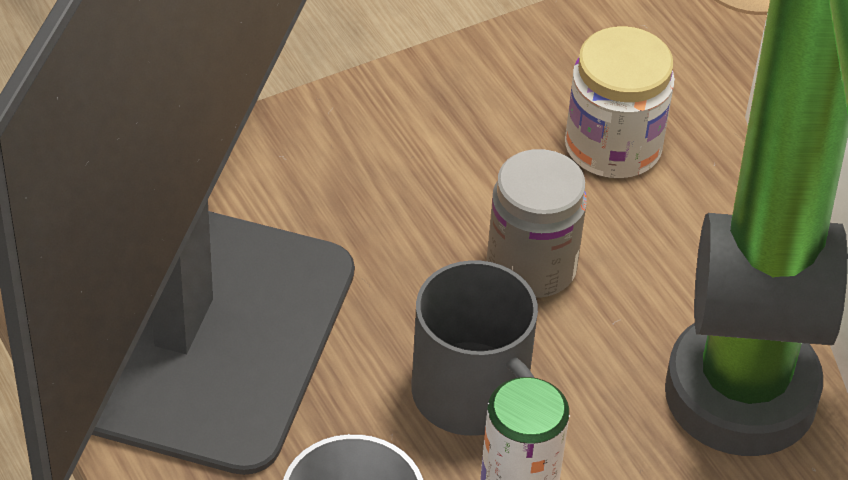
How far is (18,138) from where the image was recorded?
1.115 metres

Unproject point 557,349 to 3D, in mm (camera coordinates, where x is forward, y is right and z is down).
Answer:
(1617, 98, 81)

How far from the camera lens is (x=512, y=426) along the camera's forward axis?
1.403m

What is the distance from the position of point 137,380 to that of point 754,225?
1.496 feet

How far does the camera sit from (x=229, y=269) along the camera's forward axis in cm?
164.2

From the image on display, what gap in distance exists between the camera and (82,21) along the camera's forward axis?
1.166 metres

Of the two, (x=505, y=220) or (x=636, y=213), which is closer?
(x=505, y=220)

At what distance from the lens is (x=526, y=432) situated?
4.594 ft

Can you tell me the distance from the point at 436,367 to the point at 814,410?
0.896ft

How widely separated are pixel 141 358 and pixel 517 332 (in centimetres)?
27.2

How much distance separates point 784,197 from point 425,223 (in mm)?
364

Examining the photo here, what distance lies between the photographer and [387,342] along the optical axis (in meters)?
1.615

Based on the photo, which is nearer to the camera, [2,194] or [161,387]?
[2,194]

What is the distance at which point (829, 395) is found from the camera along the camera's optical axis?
1.598 m

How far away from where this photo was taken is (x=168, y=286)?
1.534m

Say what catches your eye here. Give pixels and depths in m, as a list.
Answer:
- mug (471, 323): 1.596 m
- jar (538, 219): 1.578 m

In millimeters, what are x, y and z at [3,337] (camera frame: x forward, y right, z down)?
(1624, -312, 72)

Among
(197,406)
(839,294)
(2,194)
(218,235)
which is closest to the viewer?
(2,194)
